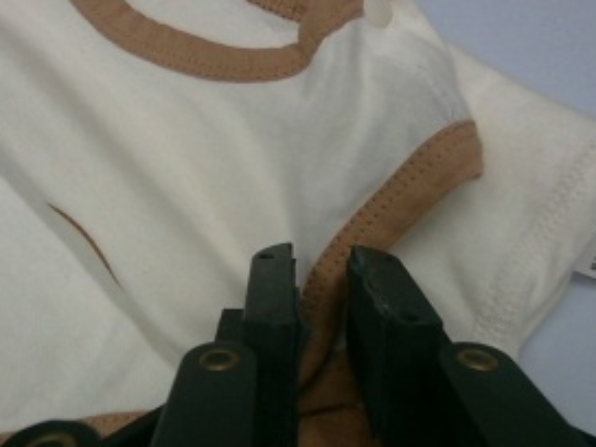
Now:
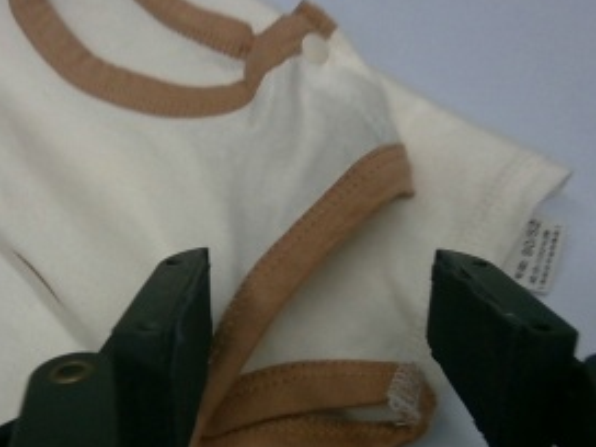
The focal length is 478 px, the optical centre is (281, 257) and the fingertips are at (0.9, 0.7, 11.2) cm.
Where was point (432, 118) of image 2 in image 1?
[503, 91]
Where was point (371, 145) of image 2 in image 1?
[440, 124]
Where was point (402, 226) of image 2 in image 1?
[468, 208]
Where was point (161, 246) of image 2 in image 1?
[216, 224]
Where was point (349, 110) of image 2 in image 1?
[415, 82]
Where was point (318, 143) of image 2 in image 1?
[381, 120]
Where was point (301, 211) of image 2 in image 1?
[363, 199]
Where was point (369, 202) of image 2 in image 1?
[435, 192]
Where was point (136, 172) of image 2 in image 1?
[184, 140]
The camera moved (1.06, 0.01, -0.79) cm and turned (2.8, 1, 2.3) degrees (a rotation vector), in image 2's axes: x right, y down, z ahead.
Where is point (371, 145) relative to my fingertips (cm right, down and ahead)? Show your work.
In image 1: (440, 124)
Lens distortion: small
With the camera's turn undone = (440, 124) rotated by (-2.8, -1, -2.3) degrees = (424, 144)
Shift in x = 424 − 371 = 53 px
Pixels from centre = 424 − 281 = 143 px
Depth = (focal length × move right − pixels from centre × move ahead) ÷ shift = (478 × 1.06 − 143 × (-0.79)) ÷ 53 = (506.68 − (-112.97)) ÷ 53 = 619.65 ÷ 53 = 11.7 cm
Right of the camera = (x − centre x) × depth ÷ focal length = (371 − 281) × 11.7 ÷ 478 = 2.2 cm
Down from the camera = (y − centre y) × depth ÷ focal length = (145 − 257) × 11.7 ÷ 478 = -2.7 cm
From the fingertips = (right, down, depth) − fingertips = (2.2, -2.7, 11.7) − (0.9, 0.7, 11.2) = (1.3, -3.4, 0.5) cm
Between the fingers? no
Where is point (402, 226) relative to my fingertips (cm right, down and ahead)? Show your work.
In image 1: (468, 208)
Lens distortion: small
With the camera's turn undone = (468, 208) rotated by (-2.8, -1, -2.3) degrees = (456, 225)
Shift in x = 456 − 402 = 54 px
Pixels from centre = 456 − 281 = 175 px
Depth = (focal length × move right − pixels from centre × move ahead) ÷ shift = (478 × 1.06 − 175 × (-0.79)) ÷ 54 = (506.68 − (-138.25)) ÷ 54 = 644.93 ÷ 54 = 11.9 cm
Right of the camera = (x − centre x) × depth ÷ focal length = (402 − 281) × 11.9 ÷ 478 = 3.0 cm
Down from the camera = (y − centre y) × depth ÷ focal length = (226 − 257) × 11.9 ÷ 478 = -0.8 cm
From the fingertips = (right, down, depth) − fingertips = (3.0, -0.8, 11.9) − (0.9, 0.7, 11.2) = (2.1, -1.5, 0.7) cm
Between the fingers? maybe
